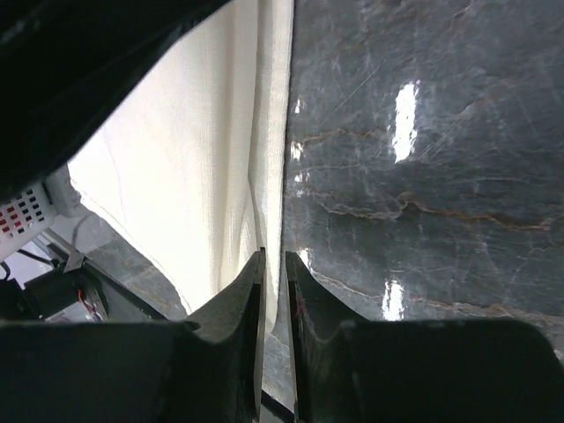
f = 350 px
<question>If you want to line up with the cloth @ (181, 169), is it a left or a right move?</question>
<answer>left</answer>
<question>How far ahead of your fingertips is the basket @ (28, 215), counting only the way the gripper faces in inches? A rough figure will do. Digits only.</question>
<answer>8</answer>
<question>Lateral shift needed to align the end effector with the basket @ (28, 215) in inches? A rough figure will do. Digits only. Positive means right.</question>
<answer>-13</answer>
